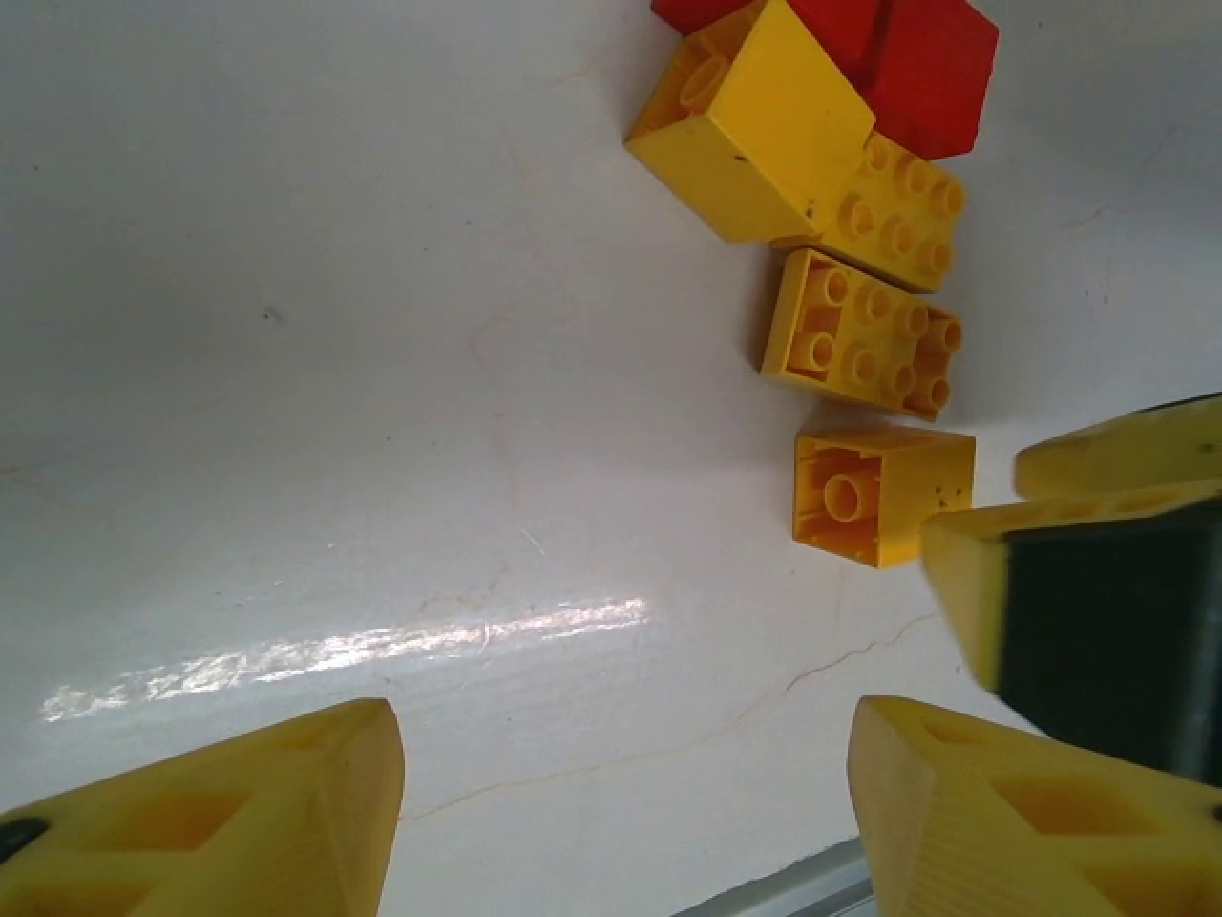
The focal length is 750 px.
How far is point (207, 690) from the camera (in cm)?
14.3
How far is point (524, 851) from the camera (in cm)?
18.7
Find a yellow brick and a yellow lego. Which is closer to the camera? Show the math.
Yellow brick: pixel (753, 125), depth ≈ 15.1 cm
Yellow lego: pixel (854, 339), depth ≈ 19.2 cm
Depths: 15.1 < 19.2
Closer: yellow brick
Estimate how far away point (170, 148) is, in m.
0.127
